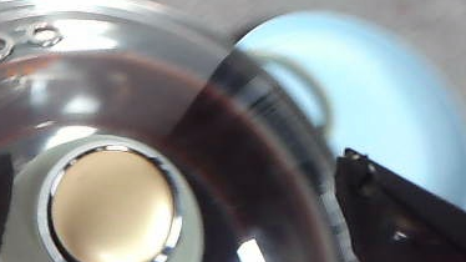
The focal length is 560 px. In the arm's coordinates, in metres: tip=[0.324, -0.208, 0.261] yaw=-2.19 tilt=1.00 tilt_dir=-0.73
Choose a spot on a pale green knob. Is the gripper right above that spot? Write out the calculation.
Pale green knob: at (106, 235)
Going straight down, the gripper lands at: (144, 245)
Error right in the image ≈ -0.011 m
Error up in the image ≈ 0.002 m
Image right, in the arm's axes = (cos(yaw), sin(yaw)) = (cos(-2.19), sin(-2.19)) = (-0.580, -0.814)
Image up, in the arm's axes = (-sin(yaw), cos(yaw)) = (0.814, -0.580)
Move = error right × image right + error up × image up = -0.011 × (-0.580, -0.814) + 0.002 × (0.814, -0.580) = (0.008, 0.008) m
New position = tip + move = (0.324, -0.208) + (0.008, 0.008) = (0.332, -0.200) m
Distance to move = √(0.008² + 0.008²) = 0.011 m
Lined up (within 0.02 m)? 0.011 < 0.02, so yes
